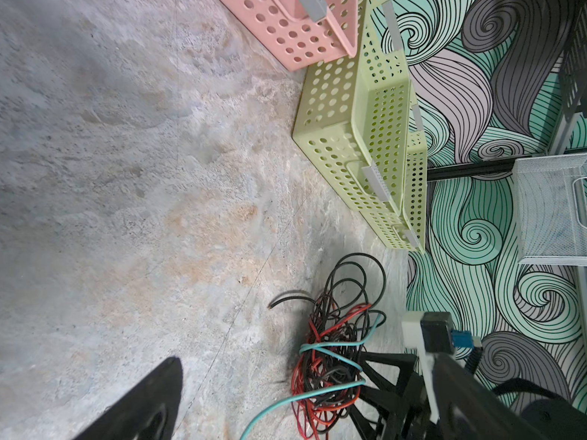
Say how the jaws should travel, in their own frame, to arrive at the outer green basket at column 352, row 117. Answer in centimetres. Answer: Move 5.0 cm right, 6.3 cm up and 20.6 cm forward.
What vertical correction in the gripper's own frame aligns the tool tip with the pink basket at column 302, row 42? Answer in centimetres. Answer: In the gripper frame, the vertical correction needed to align with the pink basket at column 302, row 42 is 12.6 cm up.
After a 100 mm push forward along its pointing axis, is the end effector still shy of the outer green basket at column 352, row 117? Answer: yes
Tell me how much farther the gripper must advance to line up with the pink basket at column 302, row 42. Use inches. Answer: Close to 9.5 in.
